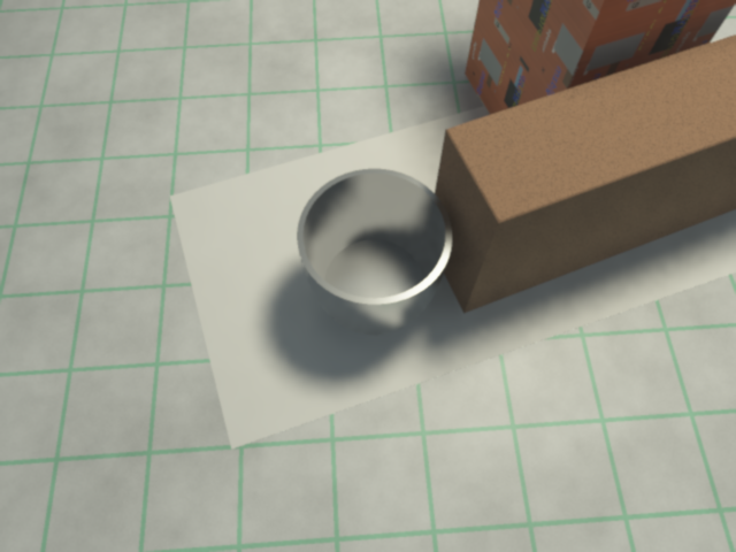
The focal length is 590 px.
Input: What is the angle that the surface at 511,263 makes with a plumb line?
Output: 0 deg
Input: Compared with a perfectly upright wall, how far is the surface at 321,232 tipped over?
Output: 5 deg
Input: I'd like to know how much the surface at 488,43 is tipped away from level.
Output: 90 deg
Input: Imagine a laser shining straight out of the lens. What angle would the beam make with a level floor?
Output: 65 deg
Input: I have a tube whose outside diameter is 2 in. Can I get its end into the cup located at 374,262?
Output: Yes
